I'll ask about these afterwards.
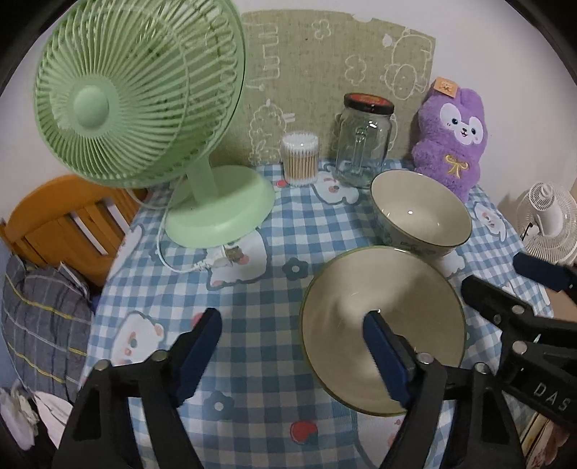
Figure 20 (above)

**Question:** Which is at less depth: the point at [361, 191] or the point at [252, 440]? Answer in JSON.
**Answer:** {"result": "point at [252, 440]"}

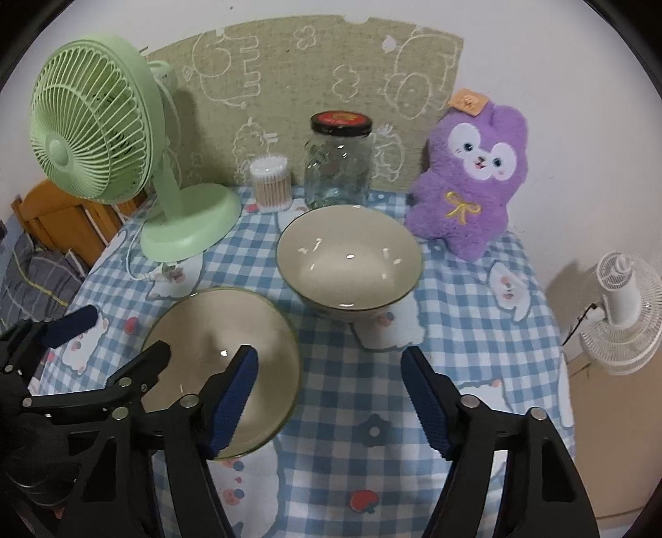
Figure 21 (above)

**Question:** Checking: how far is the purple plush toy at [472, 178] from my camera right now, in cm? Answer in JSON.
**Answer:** {"result_cm": 24.1}

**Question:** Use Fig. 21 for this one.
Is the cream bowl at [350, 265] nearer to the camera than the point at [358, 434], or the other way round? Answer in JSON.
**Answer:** {"result": "point at [358, 434]"}

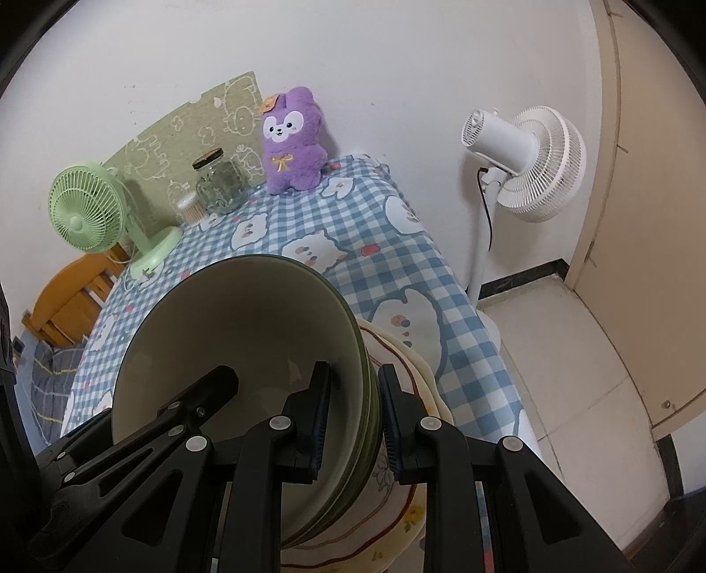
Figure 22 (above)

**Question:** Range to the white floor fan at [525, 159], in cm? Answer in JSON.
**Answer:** {"result_cm": 41.7}

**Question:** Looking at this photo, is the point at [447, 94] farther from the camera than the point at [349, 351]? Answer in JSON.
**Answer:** {"result": true}

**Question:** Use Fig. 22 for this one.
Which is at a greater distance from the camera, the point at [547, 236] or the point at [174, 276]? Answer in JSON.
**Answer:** {"result": "point at [547, 236]"}

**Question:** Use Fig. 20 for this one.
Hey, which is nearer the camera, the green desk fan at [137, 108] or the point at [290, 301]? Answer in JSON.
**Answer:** {"result": "green desk fan at [137, 108]"}

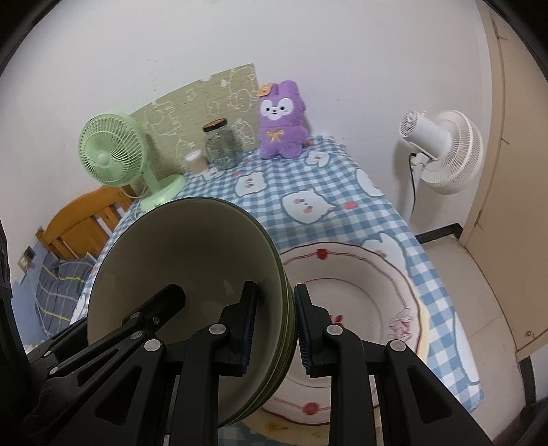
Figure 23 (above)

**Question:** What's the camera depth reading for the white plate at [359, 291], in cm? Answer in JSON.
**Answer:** {"result_cm": 19.6}

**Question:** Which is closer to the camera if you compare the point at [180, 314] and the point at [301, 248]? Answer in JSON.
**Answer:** {"result": "point at [180, 314]"}

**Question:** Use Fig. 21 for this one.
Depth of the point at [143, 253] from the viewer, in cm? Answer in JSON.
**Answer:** {"result_cm": 30.3}

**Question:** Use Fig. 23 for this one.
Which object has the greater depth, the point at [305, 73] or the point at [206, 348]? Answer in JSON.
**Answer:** {"result": "point at [305, 73]"}

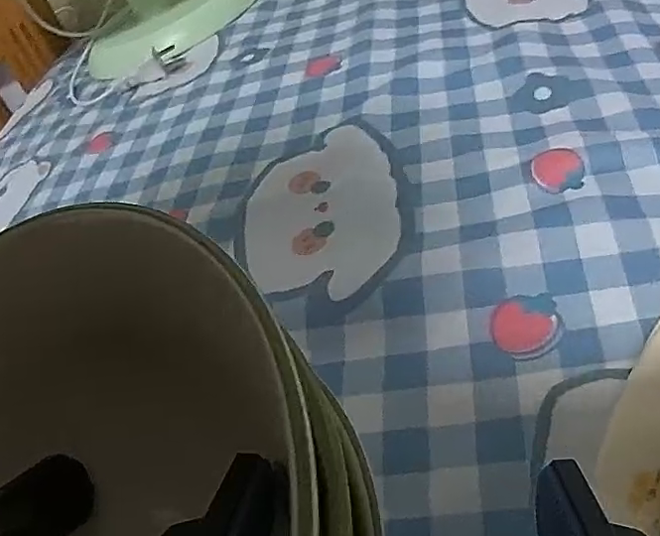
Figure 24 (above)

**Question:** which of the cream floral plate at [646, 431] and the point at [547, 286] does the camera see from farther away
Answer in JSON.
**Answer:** {"result": "point at [547, 286]"}

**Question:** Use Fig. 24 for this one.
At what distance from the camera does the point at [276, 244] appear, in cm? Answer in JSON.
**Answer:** {"result_cm": 26.2}

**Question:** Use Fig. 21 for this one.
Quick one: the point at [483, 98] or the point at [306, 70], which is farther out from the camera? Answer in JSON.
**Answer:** {"result": "point at [306, 70]"}

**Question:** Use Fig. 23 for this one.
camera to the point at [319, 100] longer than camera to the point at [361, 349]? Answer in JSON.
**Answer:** {"result": true}

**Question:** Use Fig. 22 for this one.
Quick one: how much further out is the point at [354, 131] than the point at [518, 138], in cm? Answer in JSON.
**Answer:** {"result_cm": 13.8}

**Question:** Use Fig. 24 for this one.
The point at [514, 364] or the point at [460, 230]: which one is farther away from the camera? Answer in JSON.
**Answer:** {"result": "point at [460, 230]"}

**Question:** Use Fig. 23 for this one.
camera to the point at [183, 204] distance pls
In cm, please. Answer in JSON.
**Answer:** {"result_cm": 11.9}

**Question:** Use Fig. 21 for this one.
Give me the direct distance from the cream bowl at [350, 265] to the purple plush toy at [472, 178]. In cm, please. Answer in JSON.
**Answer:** {"result_cm": 17.6}

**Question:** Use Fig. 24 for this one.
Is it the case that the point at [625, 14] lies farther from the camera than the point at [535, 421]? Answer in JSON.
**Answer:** {"result": true}

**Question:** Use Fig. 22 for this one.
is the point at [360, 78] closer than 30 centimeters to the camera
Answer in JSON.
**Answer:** {"result": false}

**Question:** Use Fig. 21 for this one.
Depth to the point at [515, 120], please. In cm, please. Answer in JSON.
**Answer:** {"result_cm": 20.4}

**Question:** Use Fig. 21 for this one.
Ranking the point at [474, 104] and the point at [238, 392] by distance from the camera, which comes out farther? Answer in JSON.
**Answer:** {"result": "point at [474, 104]"}

